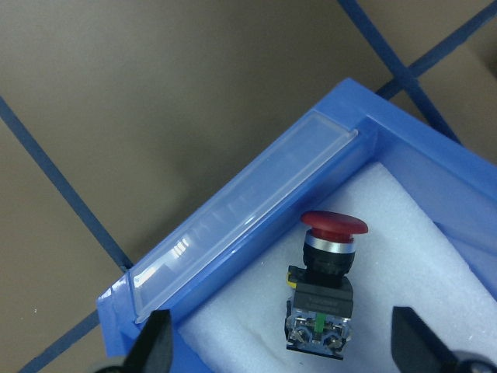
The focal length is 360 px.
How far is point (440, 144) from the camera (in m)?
0.164
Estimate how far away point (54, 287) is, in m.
0.278
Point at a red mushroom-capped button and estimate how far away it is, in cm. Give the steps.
Position in the image: (334, 227)
Edges: (301, 220), (363, 233)
Size in pixels = √((363 − 301)² + (233 − 220)²) = 63 px
Real size ≈ 3.5 cm
Distance from the camera = focal length × real size / size in pixels = 360 × 3.5 / 63 = 20.0 cm
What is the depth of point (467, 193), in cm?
16.3
